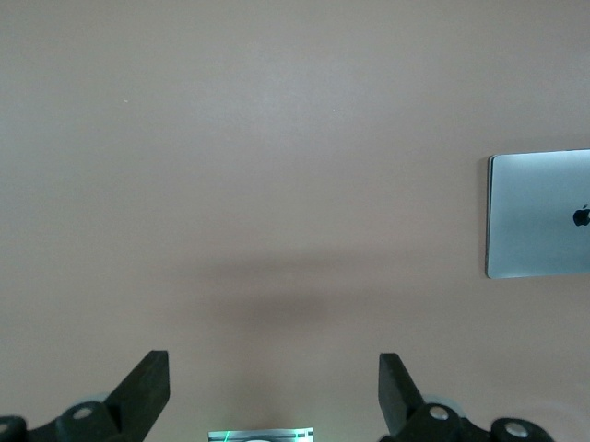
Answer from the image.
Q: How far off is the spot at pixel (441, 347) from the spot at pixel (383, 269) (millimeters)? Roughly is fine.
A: 182
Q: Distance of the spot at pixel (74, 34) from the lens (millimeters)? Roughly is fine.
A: 545
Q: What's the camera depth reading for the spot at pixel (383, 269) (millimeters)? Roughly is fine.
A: 612
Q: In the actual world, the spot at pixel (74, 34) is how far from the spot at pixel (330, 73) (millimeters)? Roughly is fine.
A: 400
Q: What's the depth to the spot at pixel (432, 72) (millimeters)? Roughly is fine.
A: 560
